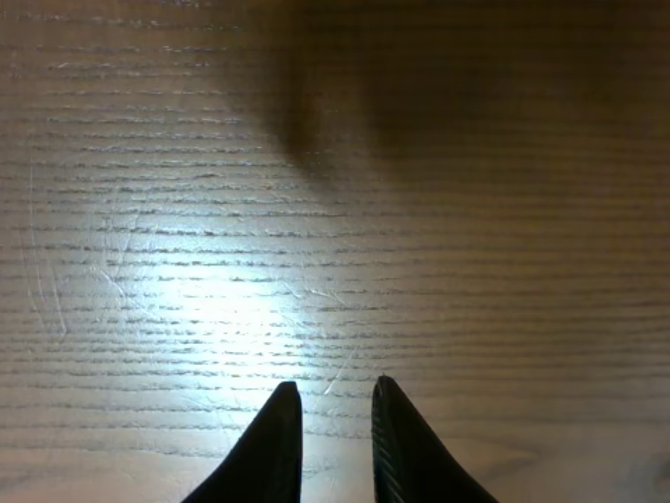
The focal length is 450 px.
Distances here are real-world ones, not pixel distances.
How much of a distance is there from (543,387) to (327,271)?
97 millimetres

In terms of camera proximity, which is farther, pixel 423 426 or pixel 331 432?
pixel 331 432

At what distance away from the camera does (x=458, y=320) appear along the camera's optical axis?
0.515 feet

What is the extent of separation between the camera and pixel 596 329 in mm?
163

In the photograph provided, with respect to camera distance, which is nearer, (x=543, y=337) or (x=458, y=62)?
(x=458, y=62)

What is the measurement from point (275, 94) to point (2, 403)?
0.462ft

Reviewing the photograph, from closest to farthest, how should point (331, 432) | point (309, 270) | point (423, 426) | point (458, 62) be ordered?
point (423, 426)
point (458, 62)
point (309, 270)
point (331, 432)

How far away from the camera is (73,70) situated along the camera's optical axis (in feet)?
0.39

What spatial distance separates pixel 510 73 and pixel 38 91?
0.13 metres

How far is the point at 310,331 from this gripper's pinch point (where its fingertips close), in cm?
6.0

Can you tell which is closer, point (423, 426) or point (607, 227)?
point (423, 426)

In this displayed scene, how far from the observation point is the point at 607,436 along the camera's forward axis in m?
0.18

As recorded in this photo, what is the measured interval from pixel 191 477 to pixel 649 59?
209mm

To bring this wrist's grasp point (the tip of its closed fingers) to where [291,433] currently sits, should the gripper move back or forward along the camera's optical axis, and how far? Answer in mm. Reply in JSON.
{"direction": "back", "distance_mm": 21}

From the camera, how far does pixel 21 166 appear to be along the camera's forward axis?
0.412 ft

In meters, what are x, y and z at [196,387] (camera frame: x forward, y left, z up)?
(0.159, 0.049, -0.048)

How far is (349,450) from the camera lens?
0.578 feet

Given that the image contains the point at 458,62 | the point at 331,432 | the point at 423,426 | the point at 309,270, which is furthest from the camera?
the point at 331,432

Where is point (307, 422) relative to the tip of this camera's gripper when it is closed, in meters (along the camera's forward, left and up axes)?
(0.074, 0.010, -0.029)

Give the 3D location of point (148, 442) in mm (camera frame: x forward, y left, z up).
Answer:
(167, 69, -70)

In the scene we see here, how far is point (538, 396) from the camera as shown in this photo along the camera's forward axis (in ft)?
0.57

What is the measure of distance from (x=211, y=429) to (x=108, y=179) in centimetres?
9.6

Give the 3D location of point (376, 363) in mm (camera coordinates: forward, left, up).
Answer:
(161, -15, -40)

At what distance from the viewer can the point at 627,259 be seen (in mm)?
153

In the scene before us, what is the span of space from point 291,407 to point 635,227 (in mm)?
133

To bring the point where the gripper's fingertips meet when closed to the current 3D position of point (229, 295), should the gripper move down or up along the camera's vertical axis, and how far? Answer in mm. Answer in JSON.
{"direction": "up", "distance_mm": 20}

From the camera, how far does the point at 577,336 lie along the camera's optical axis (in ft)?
0.54
